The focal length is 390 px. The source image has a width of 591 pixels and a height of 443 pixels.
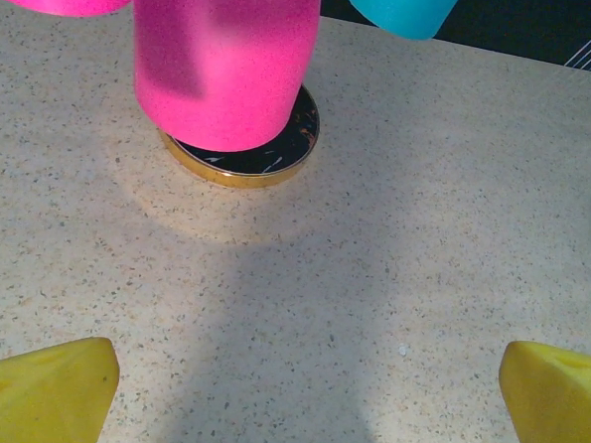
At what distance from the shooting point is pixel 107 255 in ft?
0.96

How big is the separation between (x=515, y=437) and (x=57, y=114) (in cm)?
47.7

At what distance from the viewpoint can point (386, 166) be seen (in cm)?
41.3

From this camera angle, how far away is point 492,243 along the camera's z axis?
407 millimetres

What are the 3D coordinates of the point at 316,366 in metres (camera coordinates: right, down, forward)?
(0.016, 0.112, 0.301)

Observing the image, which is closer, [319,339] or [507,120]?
[319,339]

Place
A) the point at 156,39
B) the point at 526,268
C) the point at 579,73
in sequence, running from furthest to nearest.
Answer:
1. the point at 579,73
2. the point at 526,268
3. the point at 156,39

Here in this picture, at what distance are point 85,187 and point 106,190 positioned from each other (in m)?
0.02

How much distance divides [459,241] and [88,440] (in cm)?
37.8

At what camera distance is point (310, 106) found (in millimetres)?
392

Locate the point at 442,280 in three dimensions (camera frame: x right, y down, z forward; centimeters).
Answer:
(14.1, 5.7, 36.9)

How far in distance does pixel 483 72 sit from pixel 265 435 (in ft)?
1.78

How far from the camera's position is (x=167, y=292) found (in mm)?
294

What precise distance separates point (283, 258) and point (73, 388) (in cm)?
25.7

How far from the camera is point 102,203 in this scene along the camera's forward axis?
31.1 centimetres

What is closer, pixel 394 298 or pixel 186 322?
pixel 186 322

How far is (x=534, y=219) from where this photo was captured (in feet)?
1.45

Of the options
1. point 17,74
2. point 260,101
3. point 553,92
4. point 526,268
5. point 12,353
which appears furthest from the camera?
point 553,92

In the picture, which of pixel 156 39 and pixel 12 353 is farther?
pixel 12 353

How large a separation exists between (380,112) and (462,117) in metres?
0.12

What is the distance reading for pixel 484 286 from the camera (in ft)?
1.24

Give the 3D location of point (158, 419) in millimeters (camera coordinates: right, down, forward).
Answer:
(-91, 132, 257)

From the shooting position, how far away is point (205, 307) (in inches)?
11.70
